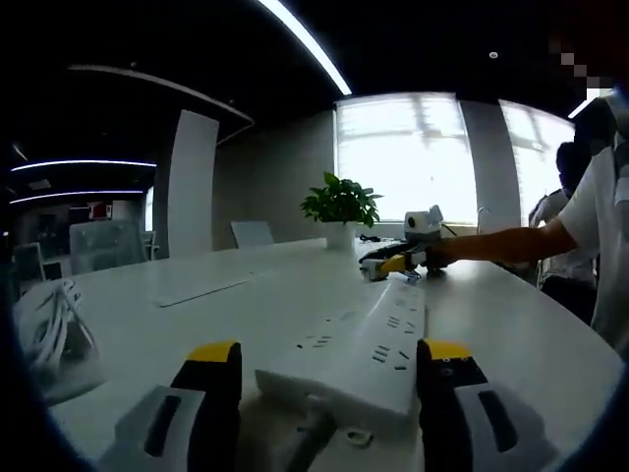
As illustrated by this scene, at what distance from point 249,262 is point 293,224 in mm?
2299

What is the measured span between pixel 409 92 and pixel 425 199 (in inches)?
57.92

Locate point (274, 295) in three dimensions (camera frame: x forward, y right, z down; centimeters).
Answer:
(30.4, -7.5, 7.4)

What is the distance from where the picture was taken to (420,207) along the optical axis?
2.214 m

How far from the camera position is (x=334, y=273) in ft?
1.492

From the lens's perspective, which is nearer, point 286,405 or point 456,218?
point 286,405

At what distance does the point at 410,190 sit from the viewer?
223.7 centimetres

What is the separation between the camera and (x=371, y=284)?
1.191 ft

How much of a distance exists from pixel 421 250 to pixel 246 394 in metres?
0.369

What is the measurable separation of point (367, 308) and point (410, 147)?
2.556 meters

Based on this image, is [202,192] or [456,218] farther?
[202,192]

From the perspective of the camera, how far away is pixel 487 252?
0.327m

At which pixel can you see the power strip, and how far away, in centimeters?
[359, 344], 11.9 centimeters

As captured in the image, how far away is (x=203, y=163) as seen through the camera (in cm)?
238.0

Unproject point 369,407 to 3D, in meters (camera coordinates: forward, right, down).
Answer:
(0.069, 0.020, 0.070)

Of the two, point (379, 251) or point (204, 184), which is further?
point (204, 184)

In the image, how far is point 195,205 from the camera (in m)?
2.348

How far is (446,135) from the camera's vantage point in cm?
193.5
